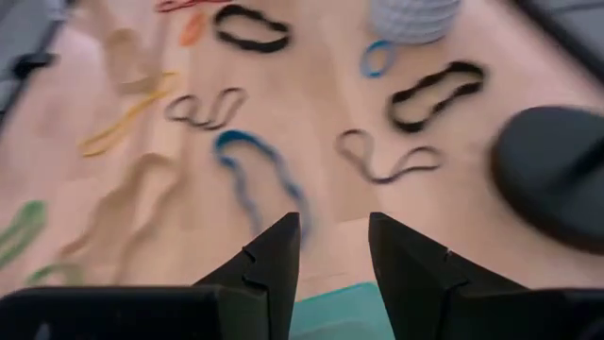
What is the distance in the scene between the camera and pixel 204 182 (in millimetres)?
311

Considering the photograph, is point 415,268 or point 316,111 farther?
point 316,111

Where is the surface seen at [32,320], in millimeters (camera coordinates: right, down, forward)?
(-32, 18, 36)

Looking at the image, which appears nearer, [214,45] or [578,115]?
[578,115]

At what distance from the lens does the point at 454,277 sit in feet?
0.20

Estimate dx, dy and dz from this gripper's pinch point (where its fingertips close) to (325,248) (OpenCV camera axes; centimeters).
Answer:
(0.8, 4.8, 15.7)

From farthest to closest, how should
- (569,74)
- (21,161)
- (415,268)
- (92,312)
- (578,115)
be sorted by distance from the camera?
1. (569,74)
2. (21,161)
3. (578,115)
4. (415,268)
5. (92,312)

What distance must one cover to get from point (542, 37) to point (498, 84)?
0.13 metres

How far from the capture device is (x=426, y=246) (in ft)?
0.25

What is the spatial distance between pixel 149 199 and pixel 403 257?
288mm

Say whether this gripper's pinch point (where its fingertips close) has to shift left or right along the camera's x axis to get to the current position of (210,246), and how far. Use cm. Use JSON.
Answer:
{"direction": "left", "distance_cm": 9.4}

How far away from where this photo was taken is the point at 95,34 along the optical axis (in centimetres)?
48.3

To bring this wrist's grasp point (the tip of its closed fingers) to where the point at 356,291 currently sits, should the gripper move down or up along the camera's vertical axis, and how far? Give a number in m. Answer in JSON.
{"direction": "down", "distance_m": 0.077}

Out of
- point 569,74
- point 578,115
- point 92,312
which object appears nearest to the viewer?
point 92,312

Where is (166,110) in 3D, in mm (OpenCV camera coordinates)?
(-169, -74, 374)

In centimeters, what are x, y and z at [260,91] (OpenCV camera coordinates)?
(-5.6, -10.2, 38.6)

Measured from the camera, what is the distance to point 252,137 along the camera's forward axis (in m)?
0.34

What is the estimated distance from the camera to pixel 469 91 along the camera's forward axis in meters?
0.36

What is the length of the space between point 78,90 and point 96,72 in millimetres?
39

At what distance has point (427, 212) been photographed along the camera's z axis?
0.923 ft

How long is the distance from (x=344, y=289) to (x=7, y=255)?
0.30 meters

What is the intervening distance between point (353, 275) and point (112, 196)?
9.71 inches

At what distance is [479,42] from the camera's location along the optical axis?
423 millimetres

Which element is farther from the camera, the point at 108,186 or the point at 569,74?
the point at 569,74

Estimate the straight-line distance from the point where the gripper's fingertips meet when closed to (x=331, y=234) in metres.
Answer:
0.17

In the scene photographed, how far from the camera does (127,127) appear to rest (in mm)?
361

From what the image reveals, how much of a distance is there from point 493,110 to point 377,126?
0.14 meters
